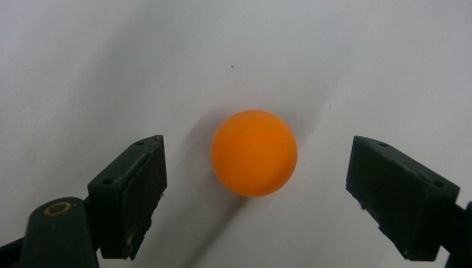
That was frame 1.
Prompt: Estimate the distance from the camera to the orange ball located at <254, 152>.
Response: 4.0 in

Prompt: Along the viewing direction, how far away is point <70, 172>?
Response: 5.4 in

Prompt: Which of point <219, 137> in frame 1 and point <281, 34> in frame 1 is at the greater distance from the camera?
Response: point <281, 34> in frame 1

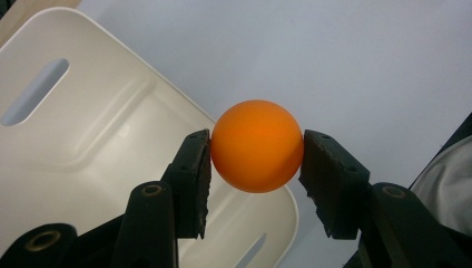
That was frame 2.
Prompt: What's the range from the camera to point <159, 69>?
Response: 13.4 in

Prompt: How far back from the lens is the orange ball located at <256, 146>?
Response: 3.2 in

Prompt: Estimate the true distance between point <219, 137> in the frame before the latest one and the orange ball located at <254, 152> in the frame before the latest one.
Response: 0.7 in

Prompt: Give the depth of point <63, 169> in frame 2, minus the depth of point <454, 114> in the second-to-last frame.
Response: 6.3 in

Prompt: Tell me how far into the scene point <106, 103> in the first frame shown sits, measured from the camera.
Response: 5.4 in

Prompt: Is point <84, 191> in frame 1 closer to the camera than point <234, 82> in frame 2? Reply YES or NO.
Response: YES

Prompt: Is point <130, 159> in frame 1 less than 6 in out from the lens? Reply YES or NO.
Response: YES

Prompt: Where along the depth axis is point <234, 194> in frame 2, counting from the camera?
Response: 12.5 in

